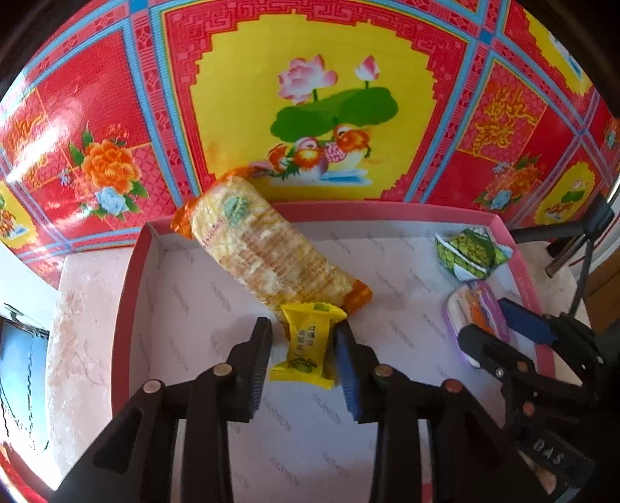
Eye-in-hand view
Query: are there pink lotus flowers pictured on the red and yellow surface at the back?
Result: yes, there are pink lotus flowers above green leaves.
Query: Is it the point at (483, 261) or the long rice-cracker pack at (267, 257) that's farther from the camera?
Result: point at (483, 261)
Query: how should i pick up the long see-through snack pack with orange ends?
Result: gently, so the contents don't get crushed
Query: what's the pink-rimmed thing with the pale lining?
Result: a shallow box or tray
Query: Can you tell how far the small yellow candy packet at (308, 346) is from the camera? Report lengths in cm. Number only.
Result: 10.7
